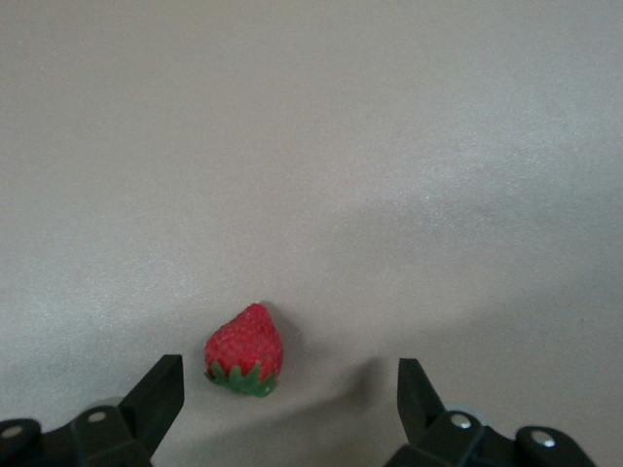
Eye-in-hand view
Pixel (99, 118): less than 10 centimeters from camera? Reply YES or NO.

NO

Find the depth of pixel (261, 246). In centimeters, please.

Pixel (261, 246) sits about 17.1 centimeters away.

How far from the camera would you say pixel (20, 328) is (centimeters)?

17.0 centimeters or so.

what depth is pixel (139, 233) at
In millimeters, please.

Depth: 172 millimeters.

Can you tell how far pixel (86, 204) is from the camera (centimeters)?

It's roughly 17.4 centimeters from the lens.

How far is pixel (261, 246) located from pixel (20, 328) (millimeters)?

Around 115 millimeters.

